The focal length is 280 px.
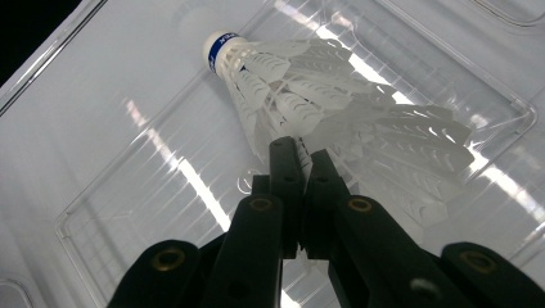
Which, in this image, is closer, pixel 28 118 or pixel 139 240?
pixel 139 240

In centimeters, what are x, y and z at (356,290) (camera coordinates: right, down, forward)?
(1.9, 3.1, 6.3)

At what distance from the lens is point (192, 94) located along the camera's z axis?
0.604ft

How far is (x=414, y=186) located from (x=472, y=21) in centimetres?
9.8

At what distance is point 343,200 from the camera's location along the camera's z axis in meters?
0.075

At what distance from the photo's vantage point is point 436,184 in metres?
0.127

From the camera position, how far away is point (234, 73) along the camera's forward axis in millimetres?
131

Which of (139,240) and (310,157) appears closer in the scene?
(310,157)

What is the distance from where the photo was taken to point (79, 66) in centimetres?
21.4

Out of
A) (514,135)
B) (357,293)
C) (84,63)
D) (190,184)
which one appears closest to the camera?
(357,293)

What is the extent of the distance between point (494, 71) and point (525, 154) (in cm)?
4.4

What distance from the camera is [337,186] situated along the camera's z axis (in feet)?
0.271

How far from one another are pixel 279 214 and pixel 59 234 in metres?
0.200

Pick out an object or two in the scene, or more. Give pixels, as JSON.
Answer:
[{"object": "blue band", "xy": [221, 39]}, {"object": "white shuttlecock", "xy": [321, 122]}]

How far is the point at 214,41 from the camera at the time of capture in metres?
0.142

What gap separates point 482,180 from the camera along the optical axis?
136 millimetres

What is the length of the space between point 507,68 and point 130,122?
22.6cm

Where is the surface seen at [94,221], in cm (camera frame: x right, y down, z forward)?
(-12.1, 4.6, 18.9)
